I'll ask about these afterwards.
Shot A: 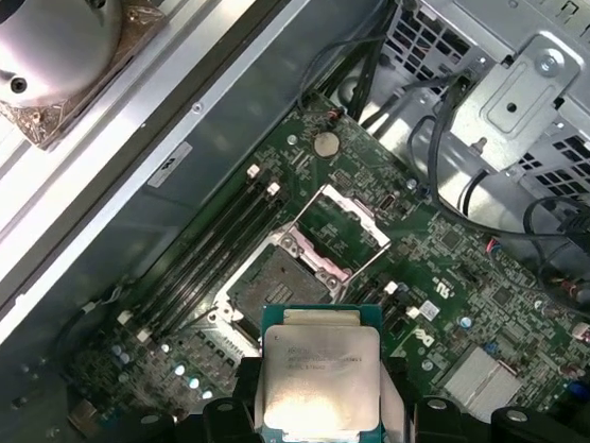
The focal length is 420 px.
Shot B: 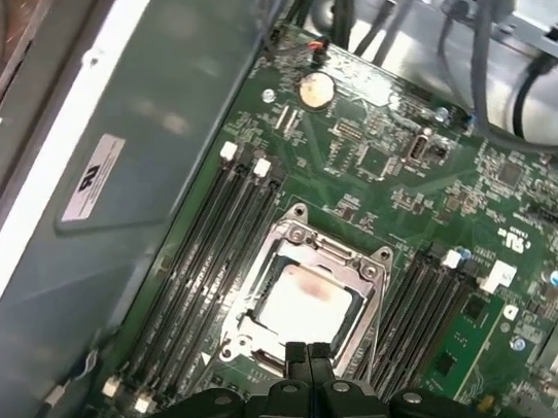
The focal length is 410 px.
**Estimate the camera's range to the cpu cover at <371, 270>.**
roughly 232 mm

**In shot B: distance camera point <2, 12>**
roughly 255 mm

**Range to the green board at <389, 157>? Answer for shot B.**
roughly 237 mm

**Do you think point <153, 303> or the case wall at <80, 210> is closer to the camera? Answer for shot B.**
the case wall at <80, 210>

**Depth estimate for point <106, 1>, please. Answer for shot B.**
roughly 90 mm

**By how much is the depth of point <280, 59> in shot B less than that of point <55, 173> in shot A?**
129 mm

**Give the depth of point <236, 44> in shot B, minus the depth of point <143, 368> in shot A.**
-130 mm

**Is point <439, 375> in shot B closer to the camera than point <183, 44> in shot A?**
yes

